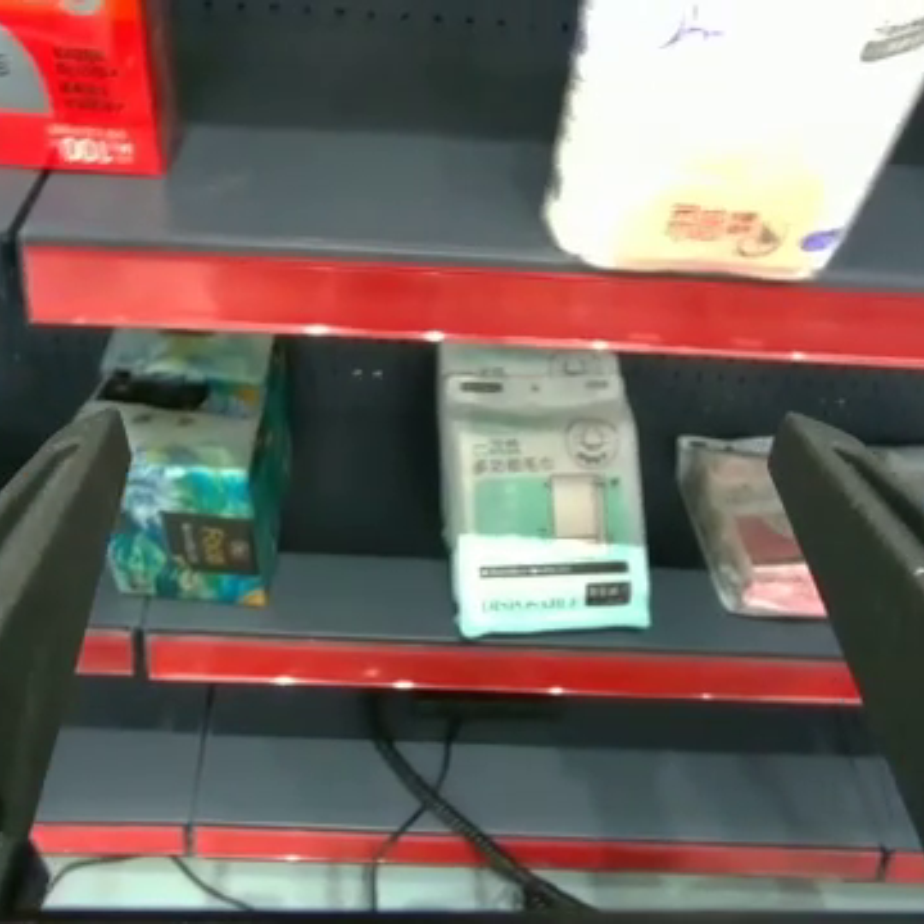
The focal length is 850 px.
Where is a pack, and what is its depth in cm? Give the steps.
Position in the image: (740, 129)
Edge pixels: (555, 139), (897, 139)
Span in the image = 897 - 555 = 342 px
True span ≈ 15.9 cm
Distance = focal length × true span / span in the image = 850 × 15.9 / 342 = 39.5 cm
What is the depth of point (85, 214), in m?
0.439
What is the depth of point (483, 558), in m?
0.716
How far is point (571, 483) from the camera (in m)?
0.732
